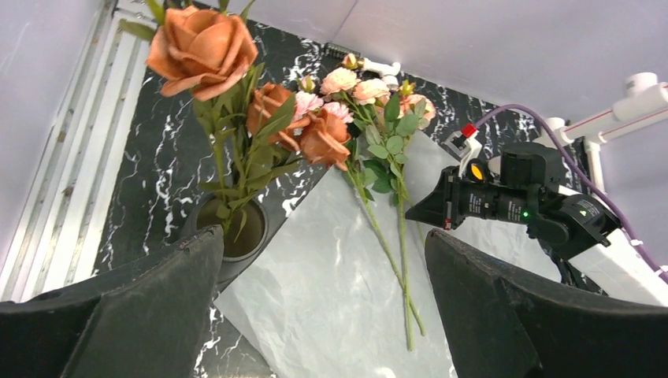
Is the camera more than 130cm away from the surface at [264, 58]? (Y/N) N
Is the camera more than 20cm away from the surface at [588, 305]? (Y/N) N
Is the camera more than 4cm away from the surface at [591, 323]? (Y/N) Y
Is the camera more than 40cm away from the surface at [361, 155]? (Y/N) Y
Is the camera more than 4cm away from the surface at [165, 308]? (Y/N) Y
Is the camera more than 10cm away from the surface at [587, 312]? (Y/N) N
